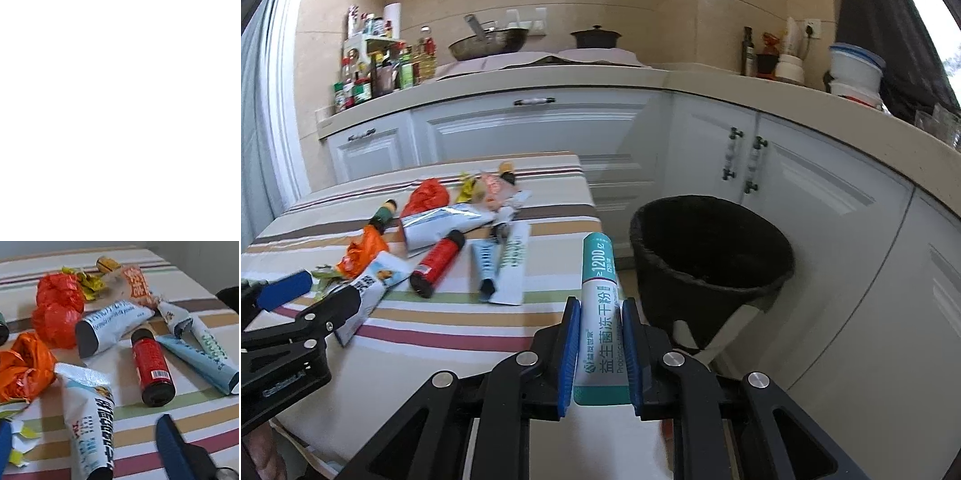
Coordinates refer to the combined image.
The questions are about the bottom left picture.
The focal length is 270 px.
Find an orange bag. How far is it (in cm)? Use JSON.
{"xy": [24, 368], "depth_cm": 17.8}
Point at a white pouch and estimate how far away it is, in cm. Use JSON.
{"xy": [92, 434], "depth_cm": 12.7}
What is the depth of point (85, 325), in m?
0.199
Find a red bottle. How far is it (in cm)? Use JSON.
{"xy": [150, 363], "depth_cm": 18.2}
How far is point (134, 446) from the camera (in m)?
0.155
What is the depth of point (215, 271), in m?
0.744
